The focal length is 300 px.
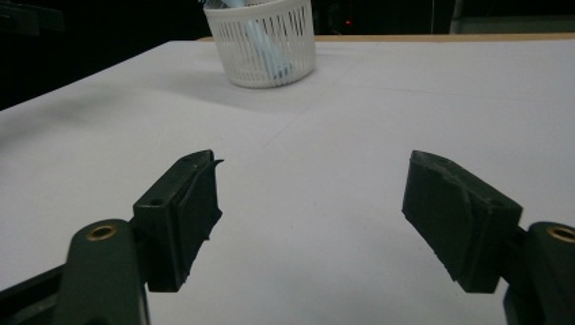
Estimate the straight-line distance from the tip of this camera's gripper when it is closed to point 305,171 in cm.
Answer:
11.1

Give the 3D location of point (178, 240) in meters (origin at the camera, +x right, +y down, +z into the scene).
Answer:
(-0.027, 0.019, 0.073)

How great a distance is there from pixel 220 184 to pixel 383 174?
121 millimetres

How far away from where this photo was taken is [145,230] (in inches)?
2.75

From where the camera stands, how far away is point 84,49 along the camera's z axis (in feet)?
2.331

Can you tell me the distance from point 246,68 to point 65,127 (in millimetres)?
248

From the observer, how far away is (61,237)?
211 mm

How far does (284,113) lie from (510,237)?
9.91 inches

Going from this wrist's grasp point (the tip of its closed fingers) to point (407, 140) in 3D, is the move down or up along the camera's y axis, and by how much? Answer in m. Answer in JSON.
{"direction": "up", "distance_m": 0.024}

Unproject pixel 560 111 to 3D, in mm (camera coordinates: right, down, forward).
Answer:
(209, -39, 224)

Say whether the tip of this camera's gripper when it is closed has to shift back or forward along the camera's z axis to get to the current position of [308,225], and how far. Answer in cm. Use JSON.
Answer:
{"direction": "forward", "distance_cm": 6.9}

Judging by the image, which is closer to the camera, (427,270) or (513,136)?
(427,270)

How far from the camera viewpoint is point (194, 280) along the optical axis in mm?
164

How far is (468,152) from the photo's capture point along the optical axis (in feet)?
0.680

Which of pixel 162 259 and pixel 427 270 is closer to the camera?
pixel 162 259

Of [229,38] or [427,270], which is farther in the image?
[229,38]

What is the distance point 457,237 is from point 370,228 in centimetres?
9.8

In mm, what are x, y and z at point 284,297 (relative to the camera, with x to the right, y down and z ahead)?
(-1, 68, 148)

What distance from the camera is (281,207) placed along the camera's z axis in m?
0.197

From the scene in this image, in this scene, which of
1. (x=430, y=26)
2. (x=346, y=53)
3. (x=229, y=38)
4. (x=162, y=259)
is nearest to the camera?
(x=162, y=259)

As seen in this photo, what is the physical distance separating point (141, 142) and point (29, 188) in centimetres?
10.5

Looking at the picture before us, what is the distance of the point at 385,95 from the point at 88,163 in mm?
305

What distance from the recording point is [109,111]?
0.397 metres

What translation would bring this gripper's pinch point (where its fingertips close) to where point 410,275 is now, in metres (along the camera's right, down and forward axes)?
(0.052, 0.050, 0.033)

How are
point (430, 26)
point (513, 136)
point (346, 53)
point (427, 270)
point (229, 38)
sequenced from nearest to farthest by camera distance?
point (427, 270) → point (513, 136) → point (229, 38) → point (346, 53) → point (430, 26)

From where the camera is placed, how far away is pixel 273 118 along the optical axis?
0.979 feet

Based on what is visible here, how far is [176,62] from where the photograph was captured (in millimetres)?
528
